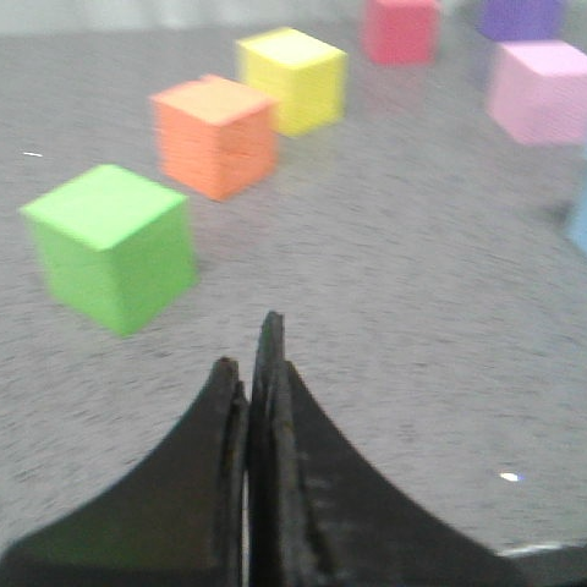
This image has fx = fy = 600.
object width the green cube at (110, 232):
3.6 in
